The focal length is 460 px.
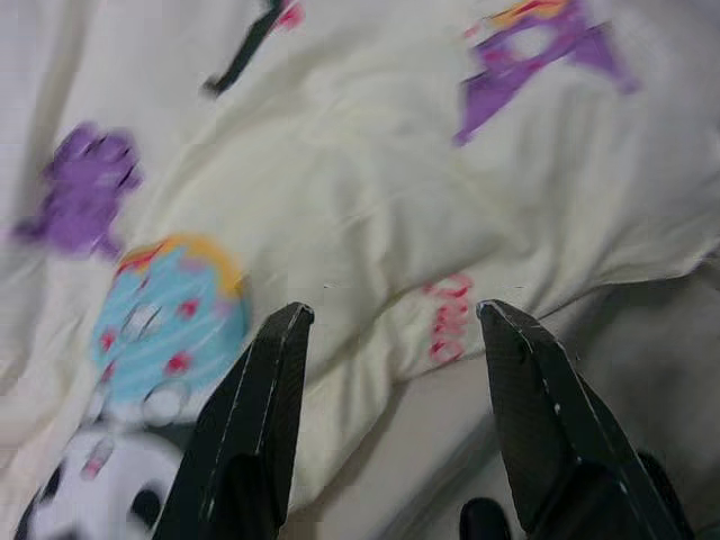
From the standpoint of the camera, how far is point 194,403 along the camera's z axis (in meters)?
0.261

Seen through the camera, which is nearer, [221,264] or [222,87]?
[221,264]

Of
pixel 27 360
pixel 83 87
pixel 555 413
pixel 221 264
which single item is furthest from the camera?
pixel 83 87

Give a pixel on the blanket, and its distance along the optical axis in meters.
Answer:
(371,191), 0.310 meters

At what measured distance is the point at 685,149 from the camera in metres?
0.325

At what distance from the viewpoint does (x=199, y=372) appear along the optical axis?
26.6cm

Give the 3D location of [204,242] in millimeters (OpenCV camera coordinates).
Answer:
(-106, -19, 309)

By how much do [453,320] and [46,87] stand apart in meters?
0.397

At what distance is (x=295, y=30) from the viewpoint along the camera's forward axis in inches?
14.47

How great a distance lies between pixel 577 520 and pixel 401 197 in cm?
25.5

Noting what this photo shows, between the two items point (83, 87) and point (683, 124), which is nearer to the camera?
point (683, 124)

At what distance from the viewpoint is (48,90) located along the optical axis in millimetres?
398

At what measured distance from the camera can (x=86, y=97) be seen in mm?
396

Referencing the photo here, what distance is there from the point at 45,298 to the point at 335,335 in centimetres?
23.2

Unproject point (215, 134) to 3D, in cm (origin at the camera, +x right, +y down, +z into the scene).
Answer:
(-11.7, -10.8, 36.5)

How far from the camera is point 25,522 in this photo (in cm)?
26.7

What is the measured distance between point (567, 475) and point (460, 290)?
265 mm

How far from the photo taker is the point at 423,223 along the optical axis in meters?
0.312
